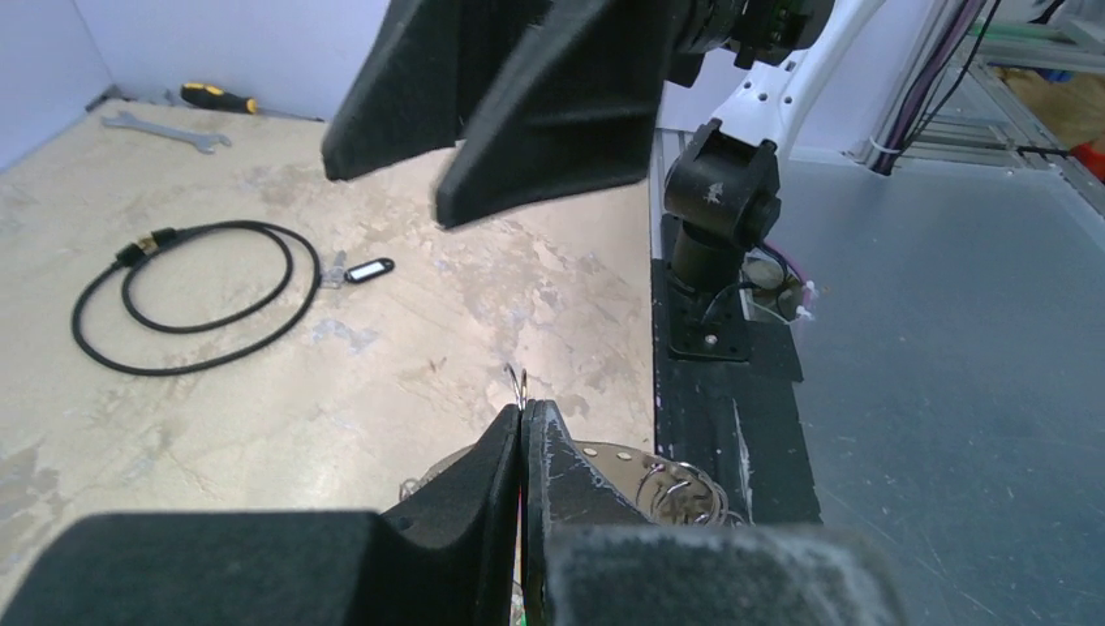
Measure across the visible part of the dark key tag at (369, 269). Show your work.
Real span ≈ 4.6 cm
Edge pixels: (345, 278), (393, 262)
Apparent span = √((393 - 345)² + (278 - 262)²) = 51 px
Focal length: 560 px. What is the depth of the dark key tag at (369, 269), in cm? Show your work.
Depth = focal length · real span / apparent span = 560 · 4.6 / 51 = 50.5 cm
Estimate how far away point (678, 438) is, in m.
0.422
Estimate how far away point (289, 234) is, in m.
0.554
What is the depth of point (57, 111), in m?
0.693
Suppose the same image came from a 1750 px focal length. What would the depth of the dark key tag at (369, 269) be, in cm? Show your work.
Depth = focal length · real span / apparent span = 1750 · 4.6 / 51 = 157.8 cm
